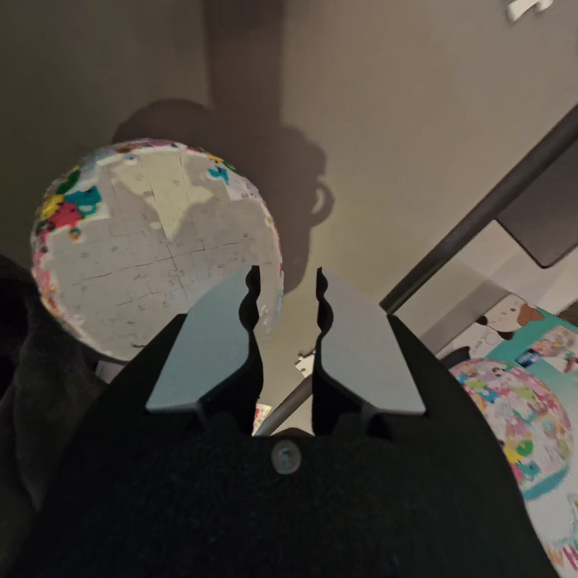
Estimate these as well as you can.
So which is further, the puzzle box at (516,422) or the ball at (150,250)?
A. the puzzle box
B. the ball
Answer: A. the puzzle box
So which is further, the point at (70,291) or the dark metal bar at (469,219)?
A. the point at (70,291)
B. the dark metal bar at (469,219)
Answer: B. the dark metal bar at (469,219)
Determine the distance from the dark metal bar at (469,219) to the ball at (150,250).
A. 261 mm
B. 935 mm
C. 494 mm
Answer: A. 261 mm
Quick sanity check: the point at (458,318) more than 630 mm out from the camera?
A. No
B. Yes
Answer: A. No
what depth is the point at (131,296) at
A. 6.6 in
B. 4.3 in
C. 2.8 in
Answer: B. 4.3 in
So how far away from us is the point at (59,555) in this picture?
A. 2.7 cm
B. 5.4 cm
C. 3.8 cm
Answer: C. 3.8 cm
